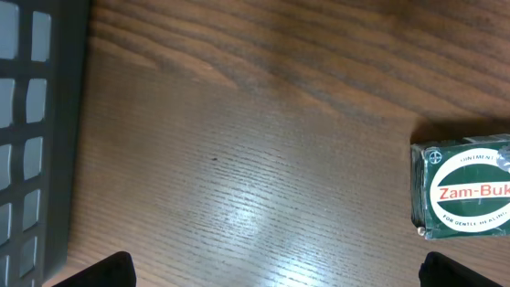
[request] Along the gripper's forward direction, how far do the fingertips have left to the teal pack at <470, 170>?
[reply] 9.2 cm
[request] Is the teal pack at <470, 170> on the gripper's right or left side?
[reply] right
